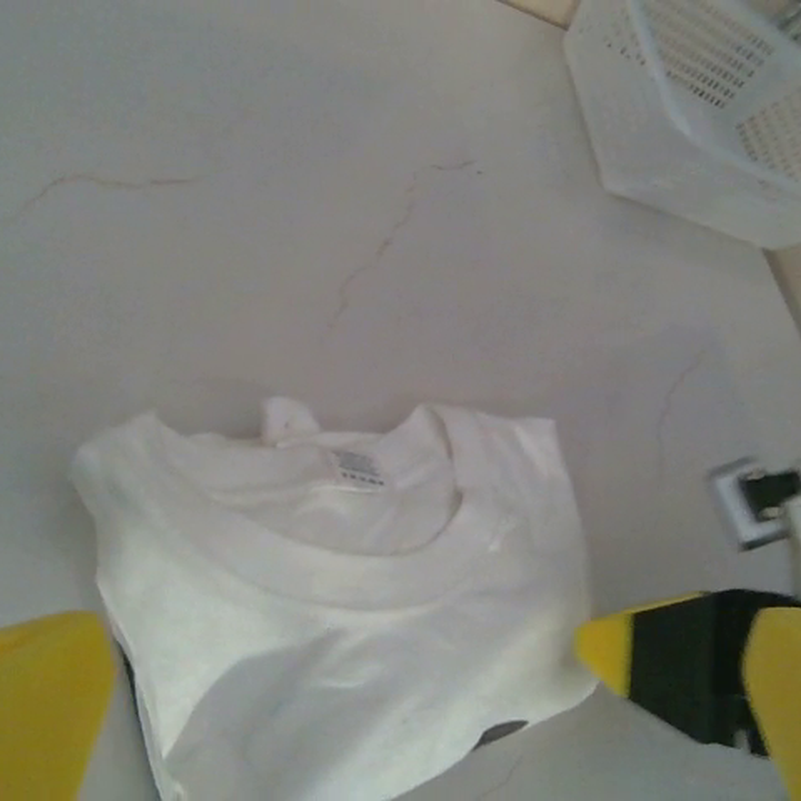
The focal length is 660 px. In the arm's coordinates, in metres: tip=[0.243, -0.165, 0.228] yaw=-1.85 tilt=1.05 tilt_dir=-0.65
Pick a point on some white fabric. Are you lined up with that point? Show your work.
White fabric: at (326, 633)
Spot straight below the gripper: (141, 708)
Offset right in the picture ≈ 0.060 m
Offset up in the picture ≈ 0.028 m
Picture right, in the arm's axes = (cos(yaw), sin(yaw)) = (cos(-1.85), sin(-1.85)) = (-0.276, -0.961)
Picture up, in the arm's axes = (-sin(yaw), cos(yaw)) = (0.961, -0.276)
Move = offset right × picture right + offset up × picture up = 0.060 × (-0.276, -0.961) + 0.028 × (0.961, -0.276) = (0.010, -0.065) m
Goal = tip + move = (0.243, -0.165) + (0.010, -0.065) = (0.253, -0.230) m
Length of the move = √(0.010² + (-0.065)²) = 0.066 m
Lined up (within 0.02 m)? 0.066 ≥ 0.02, so no
